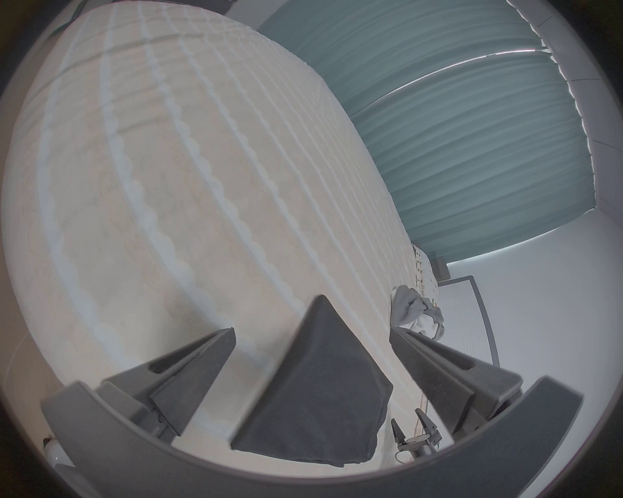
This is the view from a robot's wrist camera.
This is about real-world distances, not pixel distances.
How far do you reckon the spot at pixel (216,326) is from the spot at pixel (270,260)?
Answer:
roughly 92 millimetres
Depth reading at the spot at pixel (213,269)?
Answer:
roughly 139 millimetres
So is the spot at pixel (206,187) further from the camera than 120 millimetres, would you say? True or false?
Answer:
true
How much extra distance from the camera does the spot at pixel (339,265) have compared with the spot at pixel (270,260)?
Answer:
roughly 108 millimetres
